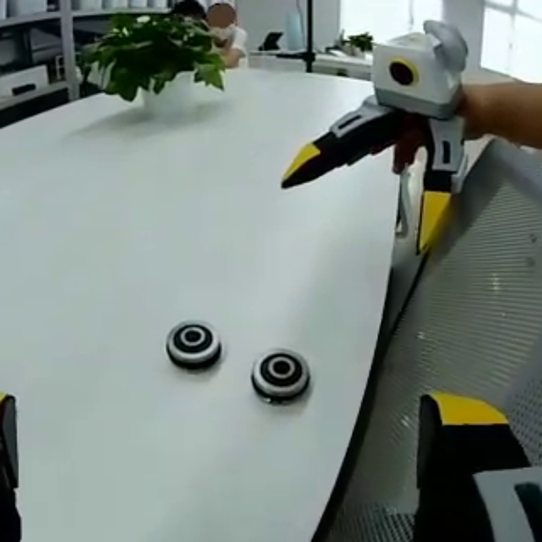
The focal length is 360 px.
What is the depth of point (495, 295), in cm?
22.2
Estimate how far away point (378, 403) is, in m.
0.257
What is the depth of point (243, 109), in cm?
100.4
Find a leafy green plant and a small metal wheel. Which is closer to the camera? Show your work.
Leafy green plant: at (146, 51), depth ≈ 79.5 cm
Small metal wheel: at (195, 348), depth ≈ 27.0 cm
Comparison: 27.0 < 79.5
Closer to the camera: small metal wheel
